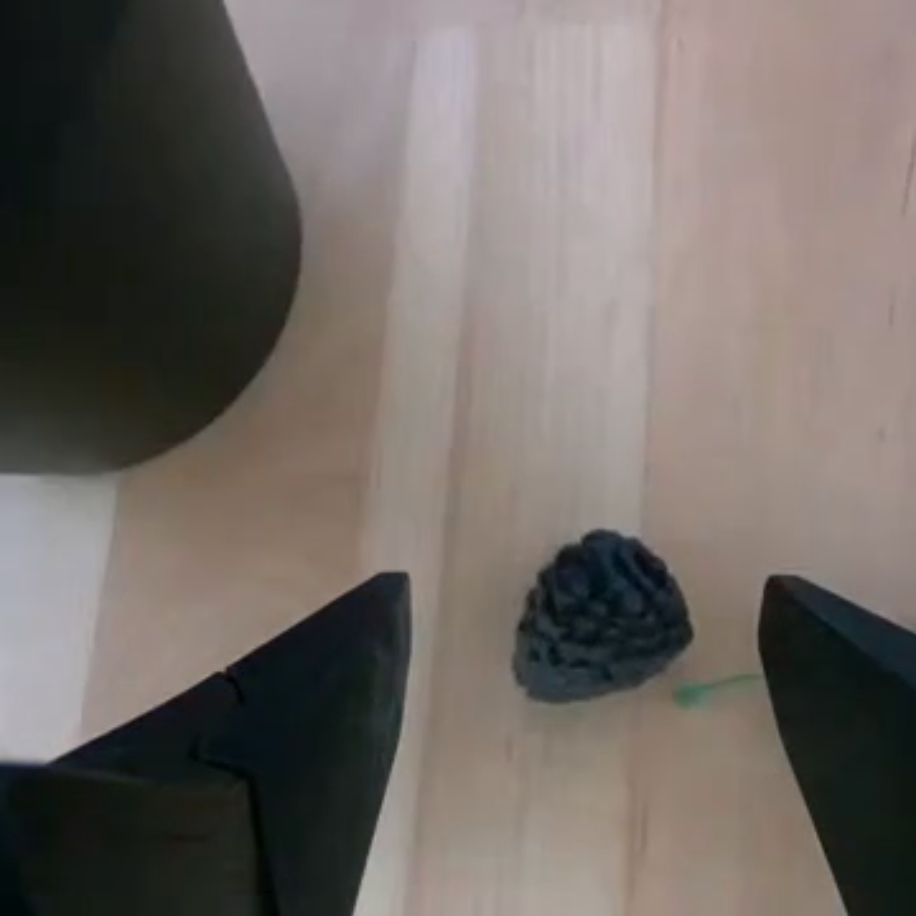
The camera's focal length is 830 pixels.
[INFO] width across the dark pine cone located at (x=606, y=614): 3 centimetres.
